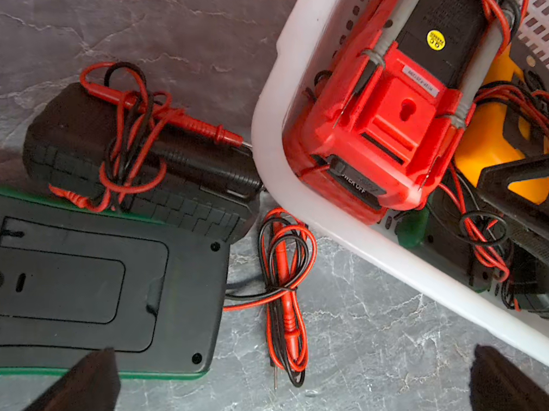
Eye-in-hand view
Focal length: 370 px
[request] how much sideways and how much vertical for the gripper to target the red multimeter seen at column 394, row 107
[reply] right: 2.2 in, up: 0.9 in
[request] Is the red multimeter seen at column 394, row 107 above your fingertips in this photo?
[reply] yes
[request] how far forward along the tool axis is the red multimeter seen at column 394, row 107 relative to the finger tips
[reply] 4.9 in
